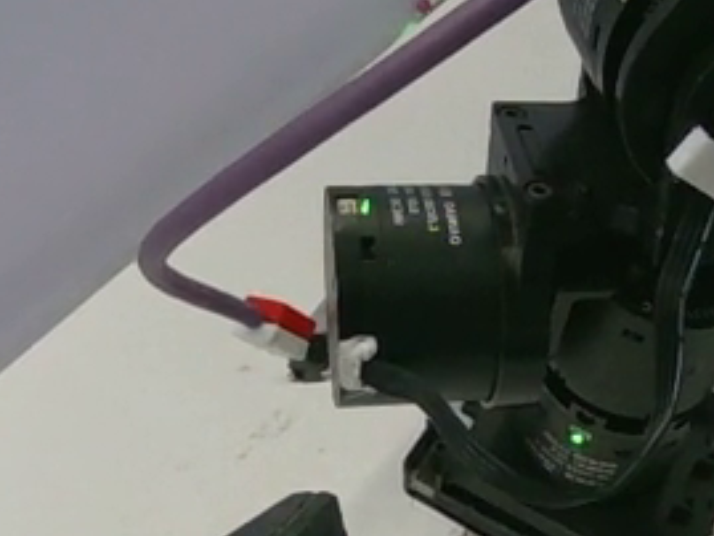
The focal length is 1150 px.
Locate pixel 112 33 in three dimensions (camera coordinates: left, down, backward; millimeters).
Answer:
(149, -147, -793)

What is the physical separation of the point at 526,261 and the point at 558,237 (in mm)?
10

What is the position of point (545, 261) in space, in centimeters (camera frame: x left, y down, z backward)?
(-4.7, -0.2, -28.3)

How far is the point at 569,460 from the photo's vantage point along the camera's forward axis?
0.345 metres

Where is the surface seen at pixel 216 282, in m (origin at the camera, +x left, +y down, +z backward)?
(0.082, 0.011, -0.734)

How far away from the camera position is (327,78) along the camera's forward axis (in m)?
0.923

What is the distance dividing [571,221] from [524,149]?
2.3 cm

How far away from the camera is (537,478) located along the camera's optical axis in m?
0.365

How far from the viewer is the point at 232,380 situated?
65.0cm

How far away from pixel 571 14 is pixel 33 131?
0.543m

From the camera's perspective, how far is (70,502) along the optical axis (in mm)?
619

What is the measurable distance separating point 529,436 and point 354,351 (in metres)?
0.092

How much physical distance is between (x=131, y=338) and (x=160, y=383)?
0.055 metres

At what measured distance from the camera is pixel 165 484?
1.980ft

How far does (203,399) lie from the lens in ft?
2.124

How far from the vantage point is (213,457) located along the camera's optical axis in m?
0.608

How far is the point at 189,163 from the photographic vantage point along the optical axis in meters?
0.855
